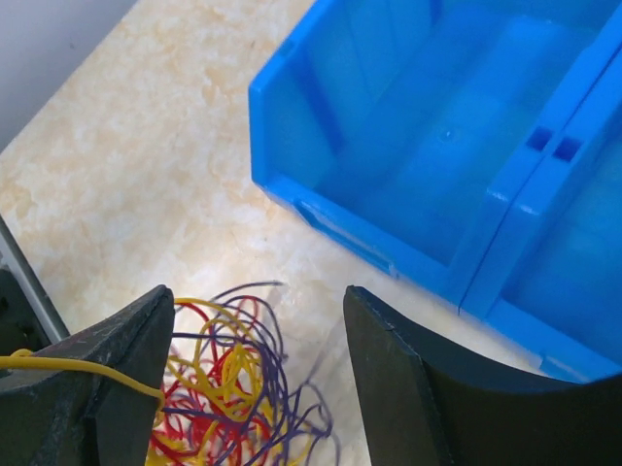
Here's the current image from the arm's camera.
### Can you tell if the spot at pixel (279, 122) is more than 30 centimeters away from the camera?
no

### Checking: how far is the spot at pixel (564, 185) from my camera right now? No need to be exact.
Close to 18 centimeters.

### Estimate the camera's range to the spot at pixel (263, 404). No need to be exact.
27 centimeters, roughly.

